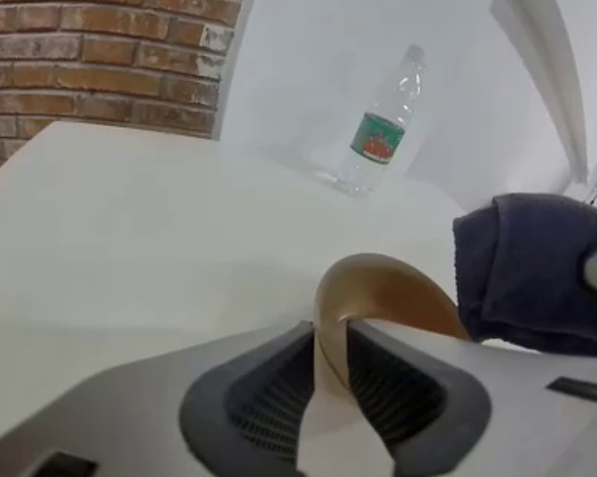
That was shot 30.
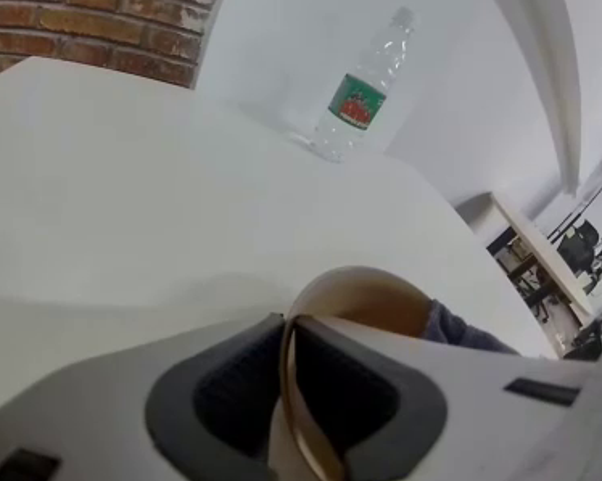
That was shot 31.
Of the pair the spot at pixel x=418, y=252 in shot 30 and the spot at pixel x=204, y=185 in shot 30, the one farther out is the spot at pixel x=418, y=252 in shot 30.
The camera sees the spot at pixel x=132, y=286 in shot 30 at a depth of 141 mm.
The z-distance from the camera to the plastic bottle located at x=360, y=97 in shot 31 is 260 mm.
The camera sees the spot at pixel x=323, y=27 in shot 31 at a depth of 261 mm.
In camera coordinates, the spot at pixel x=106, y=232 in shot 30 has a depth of 159 mm.
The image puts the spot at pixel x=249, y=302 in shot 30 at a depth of 166 mm.
